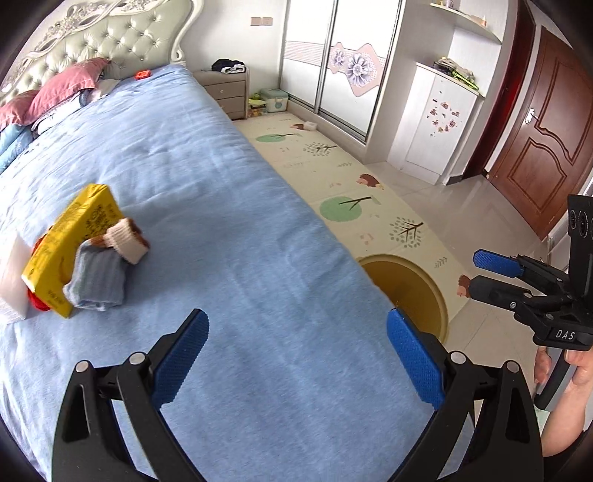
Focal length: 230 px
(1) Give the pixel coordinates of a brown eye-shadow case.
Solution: Not found.
